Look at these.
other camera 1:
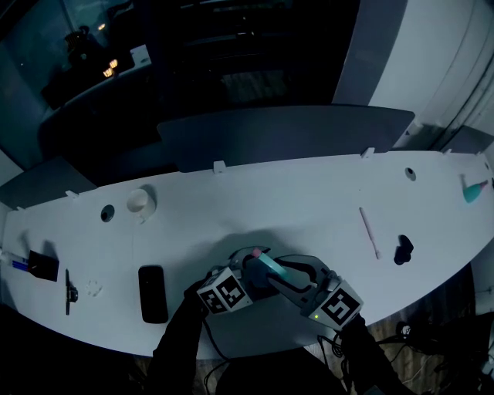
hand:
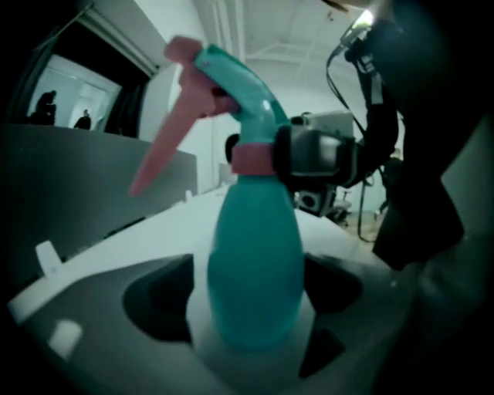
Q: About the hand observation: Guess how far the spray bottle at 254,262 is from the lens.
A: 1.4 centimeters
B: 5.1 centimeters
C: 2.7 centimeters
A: B
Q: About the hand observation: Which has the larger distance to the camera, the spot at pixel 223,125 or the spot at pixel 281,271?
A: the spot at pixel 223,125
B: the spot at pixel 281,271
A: A
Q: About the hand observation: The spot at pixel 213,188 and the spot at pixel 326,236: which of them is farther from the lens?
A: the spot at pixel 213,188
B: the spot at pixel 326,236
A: A
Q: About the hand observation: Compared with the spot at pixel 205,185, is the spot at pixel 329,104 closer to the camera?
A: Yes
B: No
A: B
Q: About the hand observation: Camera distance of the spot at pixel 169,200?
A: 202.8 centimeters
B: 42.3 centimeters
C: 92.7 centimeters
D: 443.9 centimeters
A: B
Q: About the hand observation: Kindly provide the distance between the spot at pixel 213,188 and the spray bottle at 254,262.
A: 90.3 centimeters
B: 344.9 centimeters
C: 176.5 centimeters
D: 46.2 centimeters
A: C
